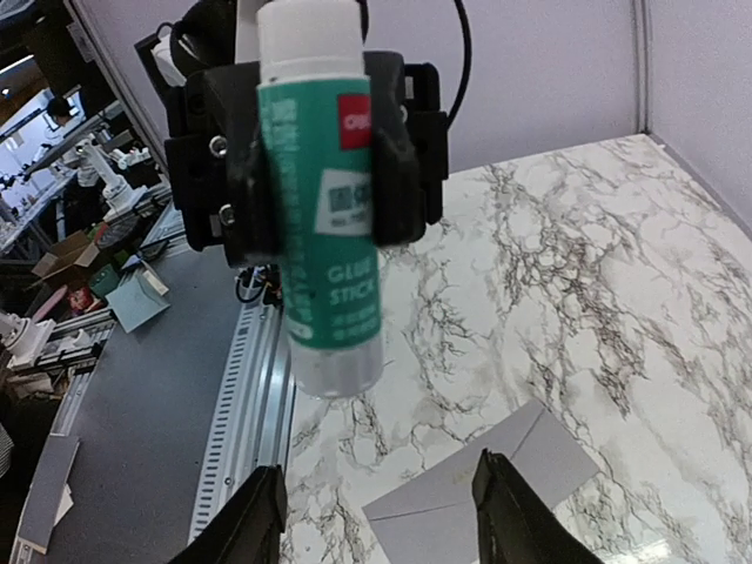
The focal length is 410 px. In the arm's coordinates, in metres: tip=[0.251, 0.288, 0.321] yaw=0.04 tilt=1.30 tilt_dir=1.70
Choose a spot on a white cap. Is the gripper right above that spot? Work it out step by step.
White cap: at (307, 35)
Going straight down, the gripper lands: below the picture
Gap right in the picture ≈ 0.017 m
Gap up in the picture ≈ 0.032 m
Picture right, in the arm's axes = (cos(yaw), sin(yaw)) = (cos(0.04), sin(0.04)) = (0.999, 0.040)
Picture up, in the arm's axes = (-sin(yaw), cos(yaw)) = (-0.040, 0.999)
Move = gap right × picture right + gap up × picture up = 0.017 × (0.999, 0.040) + 0.032 × (-0.040, 0.999) = (0.016, 0.033) m
Goal = tip + move = (0.251, 0.288) + (0.016, 0.033) = (0.267, 0.321) m
Length of the move = √(0.016² + 0.033²) = 0.037 m
Lined up (within 0.02 m)? 0.037 ≥ 0.02, so no
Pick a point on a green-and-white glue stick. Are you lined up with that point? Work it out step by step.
Green-and-white glue stick: at (314, 91)
Going straight down, the gripper lands: below the picture
Gap right in the picture ≈ 0.016 m
Gap up in the picture ≈ 0.028 m
Picture right, in the arm's axes = (cos(yaw), sin(yaw)) = (cos(0.04), sin(0.04)) = (0.999, 0.040)
Picture up, in the arm's axes = (-sin(yaw), cos(yaw)) = (-0.040, 0.999)
Move = gap right × picture right + gap up × picture up = 0.016 × (0.999, 0.040) + 0.028 × (-0.040, 0.999) = (0.015, 0.029) m
Goal = tip + move = (0.251, 0.288) + (0.015, 0.029) = (0.266, 0.317) m
Length of the move = √(0.015² + 0.029²) = 0.033 m
Lined up (within 0.02 m)? 0.033 ≥ 0.02, so no
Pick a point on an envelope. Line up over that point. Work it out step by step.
Envelope: at (421, 522)
Going straight down, the gripper lands: below the picture
Gap right in the picture ≈ -0.038 m
Gap up in the picture ≈ 0.063 m
Picture right, in the arm's axes = (cos(yaw), sin(yaw)) = (cos(0.04), sin(0.04)) = (0.999, 0.040)
Picture up, in the arm's axes = (-sin(yaw), cos(yaw)) = (-0.040, 0.999)
Move = gap right × picture right + gap up × picture up = -0.038 × (0.999, 0.040) + 0.063 × (-0.040, 0.999) = (-0.040, 0.061) m
Goal = tip + move = (0.251, 0.288) + (-0.040, 0.061) = (0.211, 0.349) m
Length of the move = √((-0.040)² + 0.061²) = 0.073 m
Lined up already (within 0.02 m)? 0.073 ≥ 0.02, so no
